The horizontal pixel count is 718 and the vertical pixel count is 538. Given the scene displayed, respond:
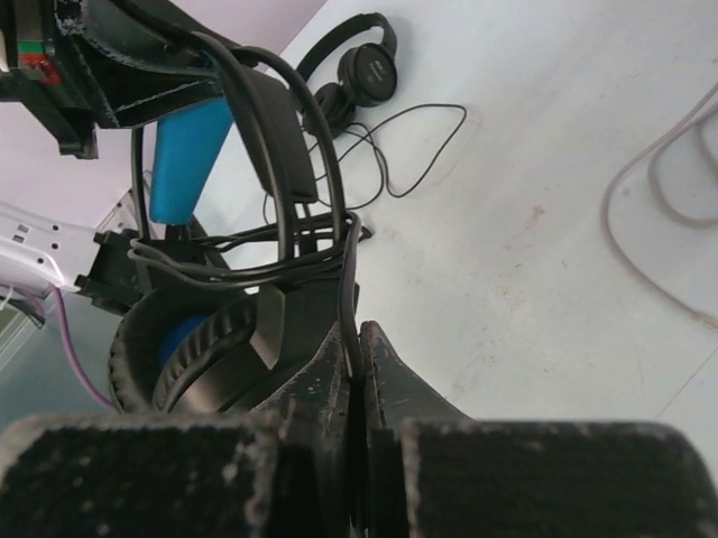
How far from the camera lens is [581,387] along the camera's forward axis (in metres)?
0.359

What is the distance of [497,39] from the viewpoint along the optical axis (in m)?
0.527

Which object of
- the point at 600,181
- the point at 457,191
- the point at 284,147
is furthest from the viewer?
the point at 457,191

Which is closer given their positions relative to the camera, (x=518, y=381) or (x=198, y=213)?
(x=518, y=381)

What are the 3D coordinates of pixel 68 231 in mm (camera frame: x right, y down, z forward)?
(-284, -37, 470)

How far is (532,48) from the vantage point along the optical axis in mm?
499

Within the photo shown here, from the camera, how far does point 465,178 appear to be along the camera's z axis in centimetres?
48.2

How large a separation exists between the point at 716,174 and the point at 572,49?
0.190m

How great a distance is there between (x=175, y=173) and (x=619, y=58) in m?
0.409

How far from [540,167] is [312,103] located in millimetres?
308

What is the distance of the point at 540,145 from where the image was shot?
17.85 inches

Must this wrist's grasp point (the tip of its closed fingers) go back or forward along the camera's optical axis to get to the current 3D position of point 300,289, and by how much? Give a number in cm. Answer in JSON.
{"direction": "forward", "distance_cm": 5.0}

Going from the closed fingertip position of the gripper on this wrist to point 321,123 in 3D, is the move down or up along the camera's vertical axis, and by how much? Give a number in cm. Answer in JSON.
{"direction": "up", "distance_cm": 7.9}

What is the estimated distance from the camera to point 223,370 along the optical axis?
0.214m

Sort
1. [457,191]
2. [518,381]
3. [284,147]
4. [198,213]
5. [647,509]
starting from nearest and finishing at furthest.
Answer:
1. [647,509]
2. [284,147]
3. [518,381]
4. [457,191]
5. [198,213]

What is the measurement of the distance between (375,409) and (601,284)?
0.355 m

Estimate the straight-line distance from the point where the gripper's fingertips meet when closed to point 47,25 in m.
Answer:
0.145

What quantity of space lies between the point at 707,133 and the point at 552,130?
12.1 cm

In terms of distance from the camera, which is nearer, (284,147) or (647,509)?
(647,509)

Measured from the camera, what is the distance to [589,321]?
0.374 meters

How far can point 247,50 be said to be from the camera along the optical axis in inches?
9.18

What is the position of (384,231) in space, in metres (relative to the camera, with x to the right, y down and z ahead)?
(0.027, -0.039, 0.508)

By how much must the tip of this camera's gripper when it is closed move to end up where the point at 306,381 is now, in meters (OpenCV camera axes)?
(-0.010, 0.004, -0.055)

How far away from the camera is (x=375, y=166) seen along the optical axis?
550 millimetres

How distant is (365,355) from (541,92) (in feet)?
1.479

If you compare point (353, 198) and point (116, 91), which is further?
point (353, 198)

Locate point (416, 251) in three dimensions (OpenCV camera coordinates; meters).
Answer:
(0.057, -0.017, 0.479)
